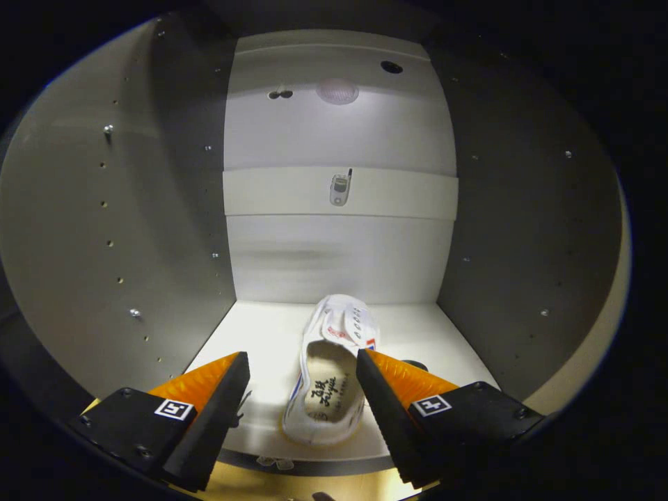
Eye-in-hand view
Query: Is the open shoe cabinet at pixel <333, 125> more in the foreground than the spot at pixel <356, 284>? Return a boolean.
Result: true
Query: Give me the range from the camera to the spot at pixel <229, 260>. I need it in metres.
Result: about 0.322 metres
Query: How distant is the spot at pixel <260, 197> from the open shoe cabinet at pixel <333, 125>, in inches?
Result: about 6.1 inches
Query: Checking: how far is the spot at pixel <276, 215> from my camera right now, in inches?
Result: about 12.1 inches
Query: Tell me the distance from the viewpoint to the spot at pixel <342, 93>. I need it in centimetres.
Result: about 24.8 centimetres
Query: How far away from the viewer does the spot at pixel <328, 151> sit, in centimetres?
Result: about 27.9 centimetres
